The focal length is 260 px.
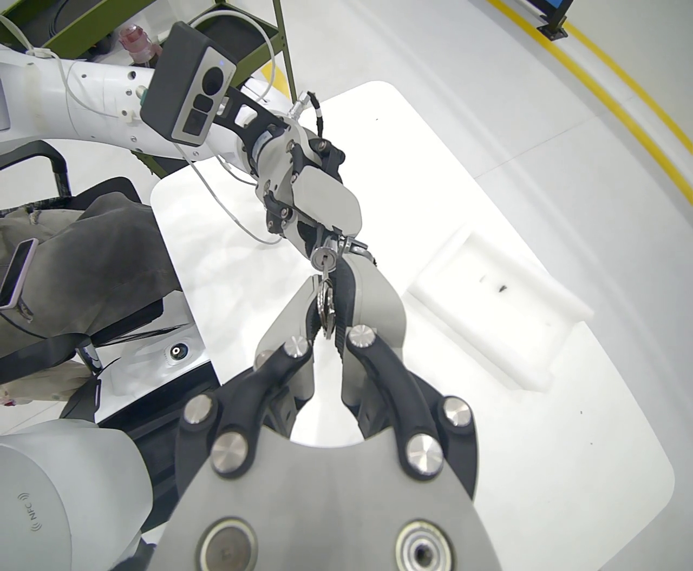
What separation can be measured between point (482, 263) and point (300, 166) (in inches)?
15.64

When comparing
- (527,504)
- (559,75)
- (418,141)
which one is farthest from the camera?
(559,75)

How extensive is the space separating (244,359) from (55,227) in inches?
20.97

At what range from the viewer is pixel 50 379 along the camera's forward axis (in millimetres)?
634

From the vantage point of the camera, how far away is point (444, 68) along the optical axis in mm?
1363

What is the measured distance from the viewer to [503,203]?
1.149 m

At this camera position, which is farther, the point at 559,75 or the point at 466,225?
the point at 559,75

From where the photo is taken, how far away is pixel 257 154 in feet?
0.813

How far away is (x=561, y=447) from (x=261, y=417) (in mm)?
556

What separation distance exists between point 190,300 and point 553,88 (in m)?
2.070

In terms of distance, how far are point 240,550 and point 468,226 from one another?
1.713 ft

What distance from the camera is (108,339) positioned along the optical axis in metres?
0.625

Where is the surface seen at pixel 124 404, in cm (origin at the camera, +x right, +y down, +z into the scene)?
(-57.5, 34.8, 67.8)

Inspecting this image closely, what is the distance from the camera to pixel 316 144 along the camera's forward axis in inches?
7.82

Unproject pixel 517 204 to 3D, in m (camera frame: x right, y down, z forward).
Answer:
(0.841, -0.334, 1.146)

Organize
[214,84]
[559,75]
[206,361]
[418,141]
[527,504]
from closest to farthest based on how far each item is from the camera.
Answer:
[214,84]
[527,504]
[418,141]
[206,361]
[559,75]

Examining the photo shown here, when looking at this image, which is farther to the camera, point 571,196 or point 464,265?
point 571,196

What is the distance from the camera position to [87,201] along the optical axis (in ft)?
2.280

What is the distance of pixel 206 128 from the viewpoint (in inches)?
7.39

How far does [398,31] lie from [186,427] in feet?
6.876

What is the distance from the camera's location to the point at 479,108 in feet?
4.231

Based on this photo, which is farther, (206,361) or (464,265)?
(206,361)

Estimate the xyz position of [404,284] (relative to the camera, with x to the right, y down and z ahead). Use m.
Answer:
(0.123, 0.015, 0.463)
